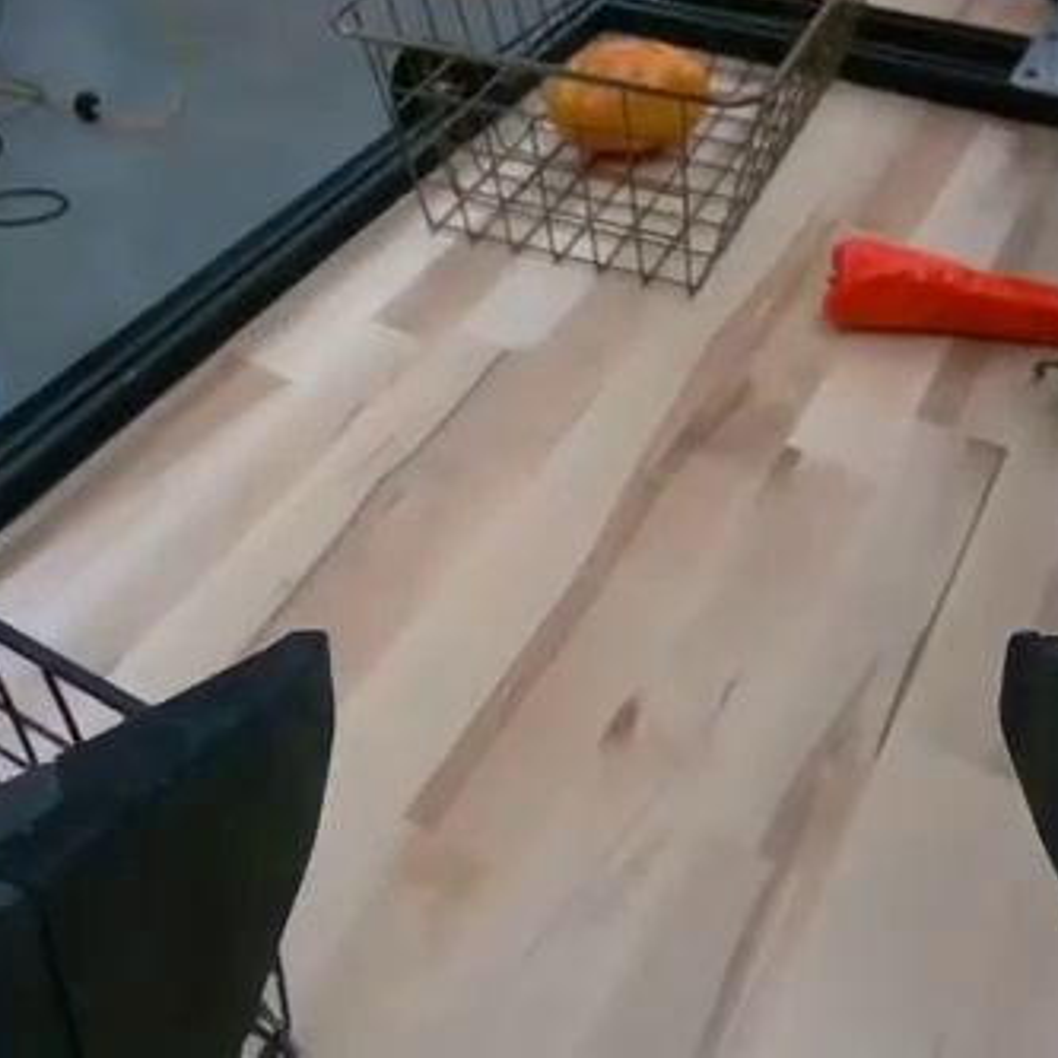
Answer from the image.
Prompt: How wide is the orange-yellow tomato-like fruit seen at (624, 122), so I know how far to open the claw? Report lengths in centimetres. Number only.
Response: 6.4

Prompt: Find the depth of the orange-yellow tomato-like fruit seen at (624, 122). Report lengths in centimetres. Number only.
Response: 58.0

